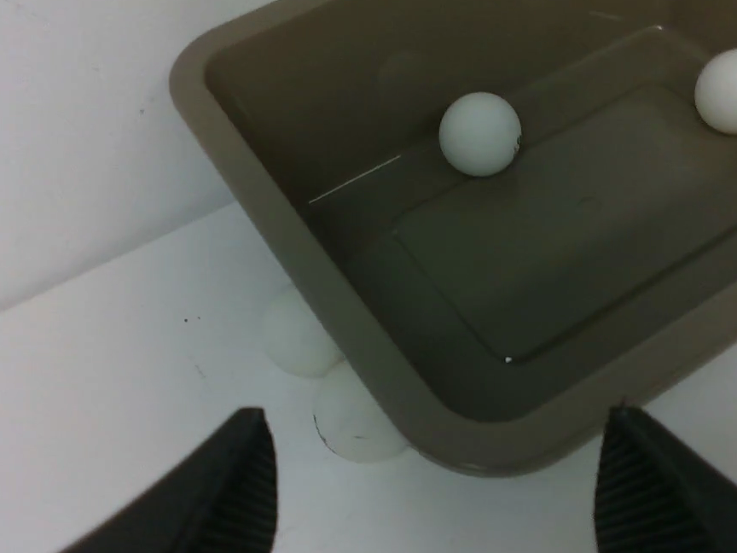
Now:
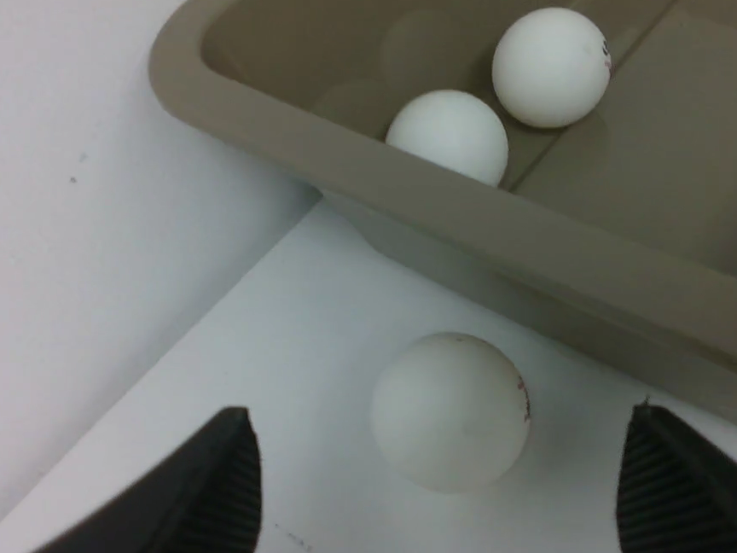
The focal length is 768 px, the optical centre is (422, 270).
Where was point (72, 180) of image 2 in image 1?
[137, 110]
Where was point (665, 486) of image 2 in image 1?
on the gripper
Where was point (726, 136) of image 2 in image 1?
[571, 222]
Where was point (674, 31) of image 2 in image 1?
[586, 135]
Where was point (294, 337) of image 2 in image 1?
[245, 250]
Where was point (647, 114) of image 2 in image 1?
[532, 188]
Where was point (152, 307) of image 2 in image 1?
[164, 198]
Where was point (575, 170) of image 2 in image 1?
[466, 208]
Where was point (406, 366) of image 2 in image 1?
[284, 291]
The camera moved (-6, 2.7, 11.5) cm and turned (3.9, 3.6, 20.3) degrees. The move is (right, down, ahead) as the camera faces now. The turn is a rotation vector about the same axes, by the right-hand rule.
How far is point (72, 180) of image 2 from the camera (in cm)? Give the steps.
Match in image 1: (137, 110)
Lens distortion: small
With the camera's turn undone = (137, 110) rotated by (-3.9, -3.6, -20.3) degrees = (54, 278)
Disparity in y = 278 - 180 = 98 px
Pixels from centre = 278 - 270 = 8 px
Depth = (focal length * move down - pixels from centre * move ahead) / disparity = (768 * 2.7 - 8 * 11.5) / 98 = (2073.6 - 92) / 98 = 1981.6 / 98 = 20.2 cm
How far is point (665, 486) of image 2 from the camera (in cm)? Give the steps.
Match in image 1: it moves with the camera, so can't triangulate
Depth by eye ~ 9.9 cm
